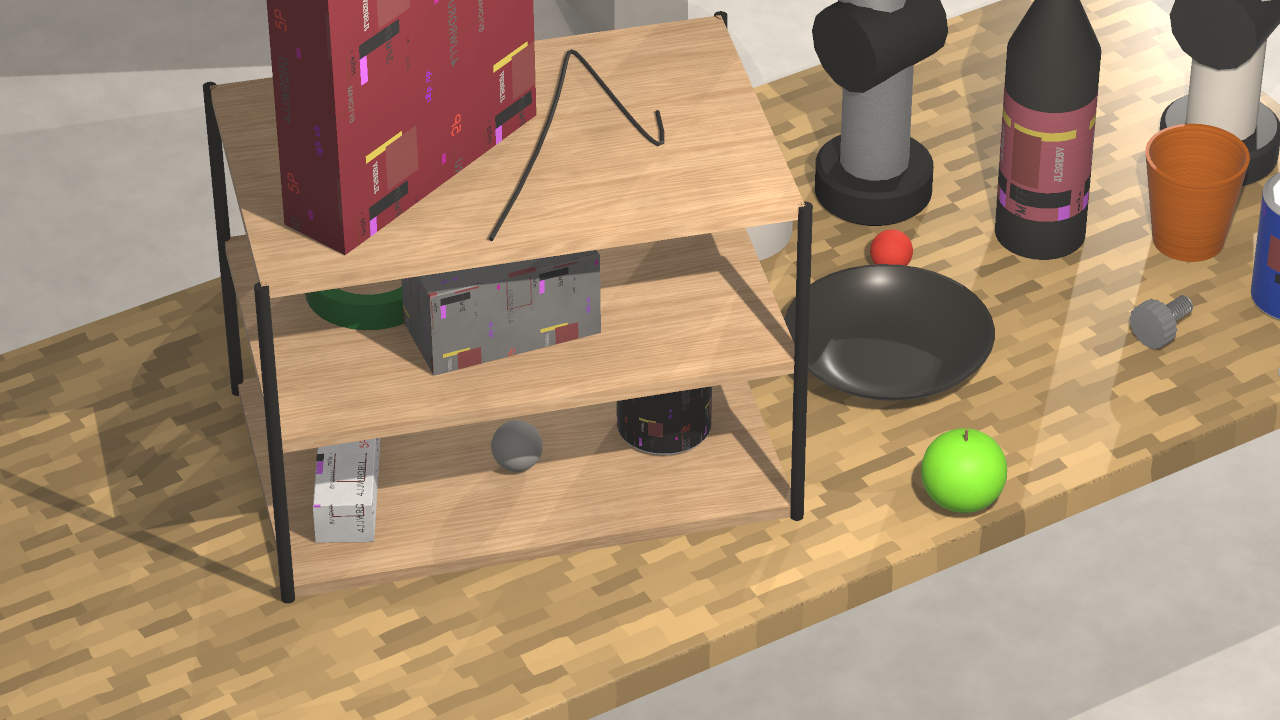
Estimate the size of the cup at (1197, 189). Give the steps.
True size ≈ 11.4 cm
Opposite edges: (1197, 124), (1197, 261)
Size in pixels = 261 - 124 = 137 px
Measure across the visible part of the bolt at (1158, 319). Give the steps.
True size ≈ 5.3 cm
Opposite edges: (1136, 335), (1189, 299)
Size in pixels = √((1189 - 1136)² + (335 - 299)²) = 64 px
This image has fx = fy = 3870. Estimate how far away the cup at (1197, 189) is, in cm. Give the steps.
Distance from the camera = focal length · true size / size in pixels = 3870 · 11.4 / 137 = 322.0 cm
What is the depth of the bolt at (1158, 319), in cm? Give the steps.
Distance from the camera = focal length · true size / size in pixels = 3870 · 5.3 / 64 = 320.5 cm
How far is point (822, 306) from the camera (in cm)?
313.8
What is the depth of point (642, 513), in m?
2.953
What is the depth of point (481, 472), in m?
2.990
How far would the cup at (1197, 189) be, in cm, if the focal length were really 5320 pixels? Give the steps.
Distance from the camera = focal length · true size / size in pixels = 5320 · 11.4 / 137 = 442.7 cm
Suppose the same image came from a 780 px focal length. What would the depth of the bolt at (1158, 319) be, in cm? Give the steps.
Distance from the camera = focal length · true size / size in pixels = 780 · 5.3 / 64 = 64.6 cm
